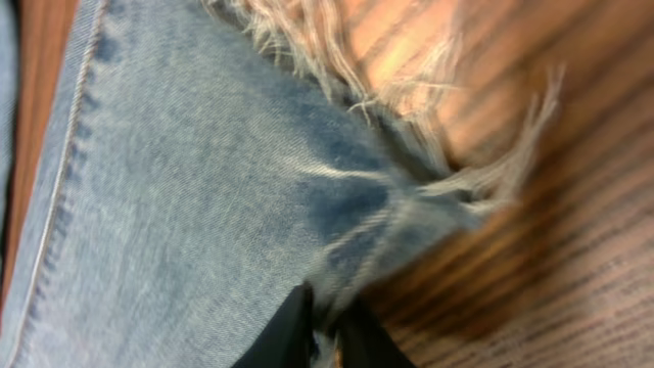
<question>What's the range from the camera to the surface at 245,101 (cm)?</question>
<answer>Roughly 9.2cm from the viewpoint.</answer>
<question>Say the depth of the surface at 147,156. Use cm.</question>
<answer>11.6cm, roughly.</answer>
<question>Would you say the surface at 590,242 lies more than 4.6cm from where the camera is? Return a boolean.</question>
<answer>True</answer>
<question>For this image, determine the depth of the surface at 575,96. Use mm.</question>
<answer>That's 61mm.</answer>
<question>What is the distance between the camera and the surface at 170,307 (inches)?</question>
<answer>Approximately 5.3in.</answer>
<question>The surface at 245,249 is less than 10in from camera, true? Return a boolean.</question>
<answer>True</answer>
